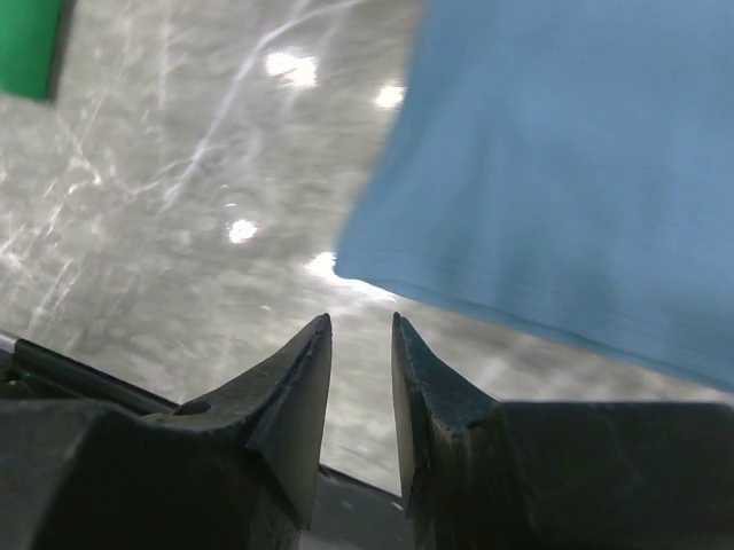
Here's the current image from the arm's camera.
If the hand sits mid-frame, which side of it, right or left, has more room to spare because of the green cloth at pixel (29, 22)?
Right
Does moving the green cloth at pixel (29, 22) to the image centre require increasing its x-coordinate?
Yes
